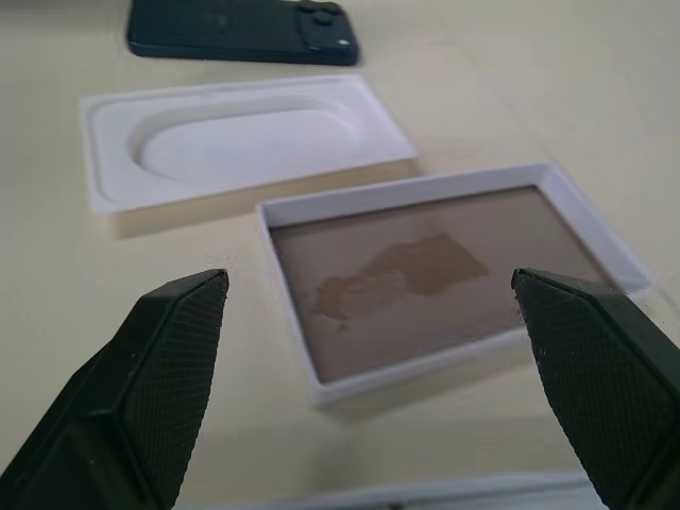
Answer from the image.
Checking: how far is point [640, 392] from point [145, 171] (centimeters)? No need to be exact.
21
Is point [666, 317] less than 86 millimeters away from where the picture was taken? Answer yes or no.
No
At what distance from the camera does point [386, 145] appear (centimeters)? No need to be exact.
25
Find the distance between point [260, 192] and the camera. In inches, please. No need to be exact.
8
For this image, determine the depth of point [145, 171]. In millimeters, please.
207
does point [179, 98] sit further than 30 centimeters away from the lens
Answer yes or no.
No
